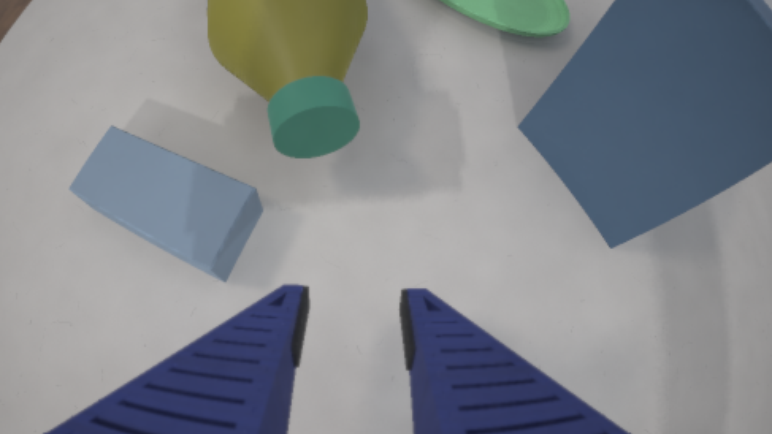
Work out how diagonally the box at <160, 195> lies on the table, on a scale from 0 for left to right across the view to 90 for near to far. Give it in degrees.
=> 21
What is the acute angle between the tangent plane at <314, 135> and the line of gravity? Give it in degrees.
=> 0
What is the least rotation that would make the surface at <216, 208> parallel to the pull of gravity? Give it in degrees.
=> 90
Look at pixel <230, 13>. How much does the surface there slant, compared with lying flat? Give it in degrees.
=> 56
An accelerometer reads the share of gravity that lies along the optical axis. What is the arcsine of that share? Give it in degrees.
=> 66
